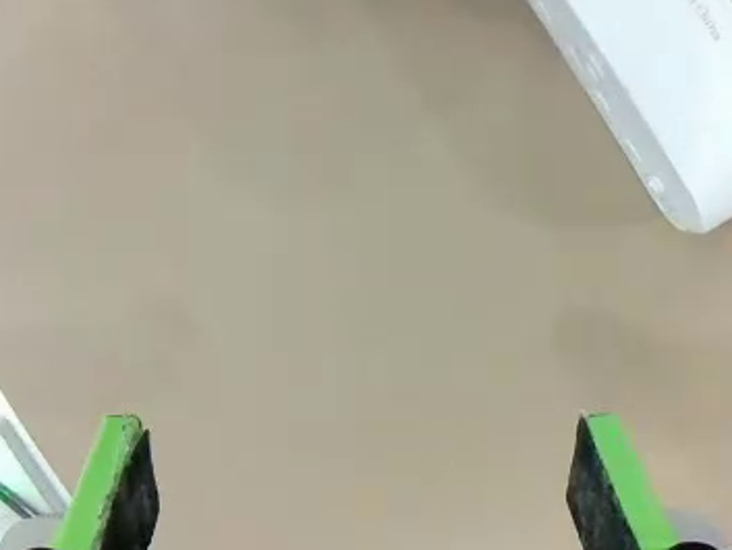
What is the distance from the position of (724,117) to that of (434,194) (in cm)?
12.5

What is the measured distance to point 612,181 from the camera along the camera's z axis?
0.924ft

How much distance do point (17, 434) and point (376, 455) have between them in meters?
0.34

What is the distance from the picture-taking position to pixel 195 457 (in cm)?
33.1

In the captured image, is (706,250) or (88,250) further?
(88,250)

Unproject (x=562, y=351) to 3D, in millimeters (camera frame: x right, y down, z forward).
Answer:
(78, 31, 293)

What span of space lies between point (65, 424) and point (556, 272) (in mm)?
240

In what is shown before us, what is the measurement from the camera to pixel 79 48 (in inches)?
12.76

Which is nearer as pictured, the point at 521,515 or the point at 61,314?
the point at 521,515

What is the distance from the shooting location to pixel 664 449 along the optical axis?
28.8cm

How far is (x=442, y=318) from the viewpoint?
0.30m

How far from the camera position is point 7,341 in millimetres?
346

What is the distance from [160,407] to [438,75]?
0.624ft

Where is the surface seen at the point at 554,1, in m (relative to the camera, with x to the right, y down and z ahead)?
(0.059, -0.087, 0.223)

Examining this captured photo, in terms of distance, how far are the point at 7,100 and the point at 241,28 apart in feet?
0.42

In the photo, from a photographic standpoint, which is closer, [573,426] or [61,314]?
[573,426]

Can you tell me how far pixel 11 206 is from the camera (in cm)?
33.9

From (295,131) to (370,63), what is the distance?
4.2 cm

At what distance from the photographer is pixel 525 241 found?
0.29m

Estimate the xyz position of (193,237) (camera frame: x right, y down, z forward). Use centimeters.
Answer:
(-7.5, -1.6, 32.0)

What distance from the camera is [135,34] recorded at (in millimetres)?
318
